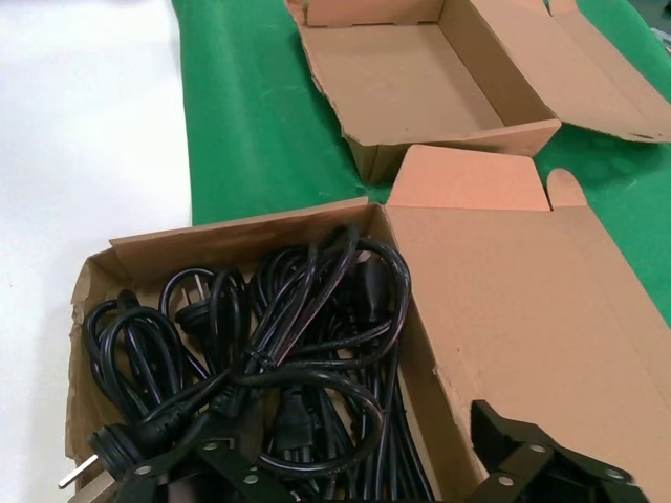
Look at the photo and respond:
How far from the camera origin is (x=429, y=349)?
25.1cm

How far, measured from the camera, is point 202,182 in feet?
1.166

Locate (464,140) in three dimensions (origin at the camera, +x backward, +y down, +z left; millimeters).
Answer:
(-343, -95, -106)

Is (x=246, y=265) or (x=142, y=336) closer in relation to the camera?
(x=142, y=336)

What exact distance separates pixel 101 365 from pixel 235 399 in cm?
9.0

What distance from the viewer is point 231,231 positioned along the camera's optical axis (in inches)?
10.93

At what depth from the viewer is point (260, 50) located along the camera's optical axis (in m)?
0.451

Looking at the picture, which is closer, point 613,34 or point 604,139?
point 604,139

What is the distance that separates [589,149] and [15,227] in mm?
541

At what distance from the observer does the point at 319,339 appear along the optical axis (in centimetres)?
27.6

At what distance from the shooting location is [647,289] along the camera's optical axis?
13.84 inches

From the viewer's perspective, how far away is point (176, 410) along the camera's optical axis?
0.665ft

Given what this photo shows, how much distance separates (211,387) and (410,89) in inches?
14.66

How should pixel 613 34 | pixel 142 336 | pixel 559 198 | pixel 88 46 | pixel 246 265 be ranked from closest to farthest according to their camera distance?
pixel 142 336, pixel 246 265, pixel 559 198, pixel 88 46, pixel 613 34

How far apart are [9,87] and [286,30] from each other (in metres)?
0.286

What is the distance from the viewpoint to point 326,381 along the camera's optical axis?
17.7 cm

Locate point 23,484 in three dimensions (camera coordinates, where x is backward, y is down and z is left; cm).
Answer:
(-23.5, 13.3, 18.1)

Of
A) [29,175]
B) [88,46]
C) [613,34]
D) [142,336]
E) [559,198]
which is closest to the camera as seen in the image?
[142,336]

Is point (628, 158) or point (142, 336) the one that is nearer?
point (142, 336)

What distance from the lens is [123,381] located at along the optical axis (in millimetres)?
229

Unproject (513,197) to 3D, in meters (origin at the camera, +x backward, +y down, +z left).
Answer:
(-0.351, -0.048, -0.150)

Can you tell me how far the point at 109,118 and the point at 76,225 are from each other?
0.398 ft

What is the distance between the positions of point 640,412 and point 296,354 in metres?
0.238
